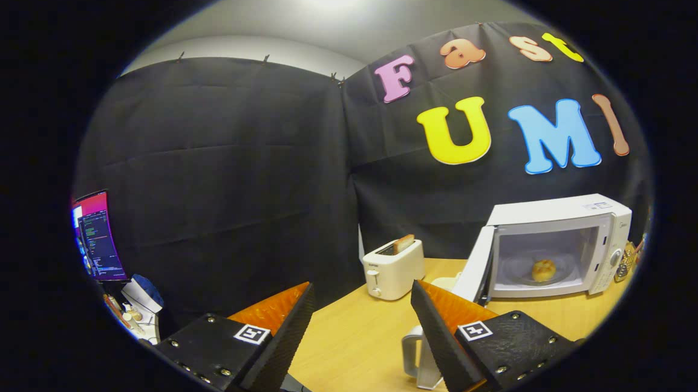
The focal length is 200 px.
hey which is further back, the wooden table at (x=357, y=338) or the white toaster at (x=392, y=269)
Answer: The white toaster is further.
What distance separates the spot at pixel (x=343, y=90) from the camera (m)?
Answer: I'd say 1.085 m.
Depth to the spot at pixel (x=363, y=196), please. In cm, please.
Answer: Depth: 102.0 cm.
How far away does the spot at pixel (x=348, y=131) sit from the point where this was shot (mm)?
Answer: I'd estimate 1072 mm.
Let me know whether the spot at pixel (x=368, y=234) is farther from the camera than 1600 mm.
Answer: No.
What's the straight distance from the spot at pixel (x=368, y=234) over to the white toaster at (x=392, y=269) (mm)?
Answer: Around 558 mm.
